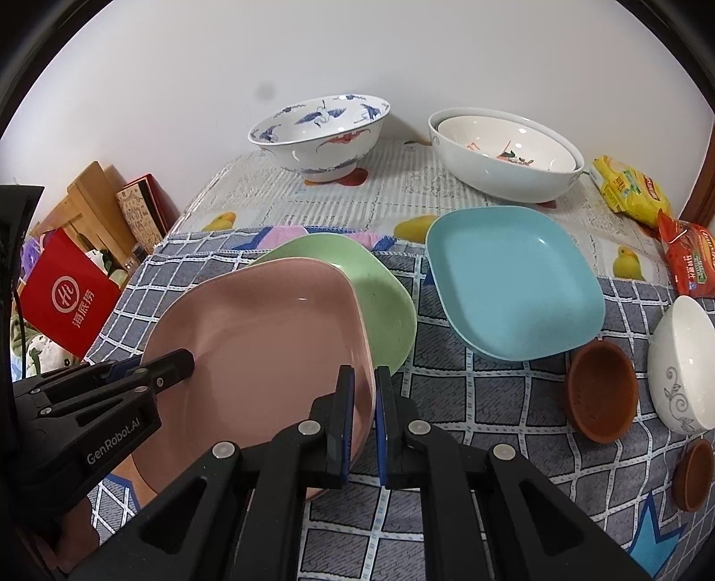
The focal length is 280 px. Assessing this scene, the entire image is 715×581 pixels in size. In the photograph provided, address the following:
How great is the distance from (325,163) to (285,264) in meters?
0.17

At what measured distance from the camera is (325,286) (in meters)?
0.16

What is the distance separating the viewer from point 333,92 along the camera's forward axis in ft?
1.08

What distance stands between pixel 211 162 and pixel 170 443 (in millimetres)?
544

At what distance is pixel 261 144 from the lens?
9.74 inches

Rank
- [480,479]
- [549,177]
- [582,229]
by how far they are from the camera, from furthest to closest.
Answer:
[582,229], [549,177], [480,479]

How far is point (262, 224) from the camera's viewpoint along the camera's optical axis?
28.7cm

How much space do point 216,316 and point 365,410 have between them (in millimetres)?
127

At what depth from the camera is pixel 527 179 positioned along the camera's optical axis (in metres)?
0.21

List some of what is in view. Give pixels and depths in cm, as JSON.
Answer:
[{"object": "pink plate", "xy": [259, 338], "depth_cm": 16.6}, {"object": "green plate", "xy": [380, 304], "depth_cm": 18.7}, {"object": "desk", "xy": [469, 402], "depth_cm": 15.7}]

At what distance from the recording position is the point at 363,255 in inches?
8.05

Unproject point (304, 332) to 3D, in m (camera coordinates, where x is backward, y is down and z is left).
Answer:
(-0.159, 0.016, 0.034)

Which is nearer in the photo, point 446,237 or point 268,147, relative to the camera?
point 446,237

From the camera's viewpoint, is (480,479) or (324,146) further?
(324,146)

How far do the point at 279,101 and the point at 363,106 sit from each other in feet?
0.49

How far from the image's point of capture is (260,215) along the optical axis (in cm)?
29.7

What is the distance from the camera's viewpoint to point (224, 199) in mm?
341

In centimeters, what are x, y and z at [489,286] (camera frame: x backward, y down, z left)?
(-20.7, -1.5, -10.3)
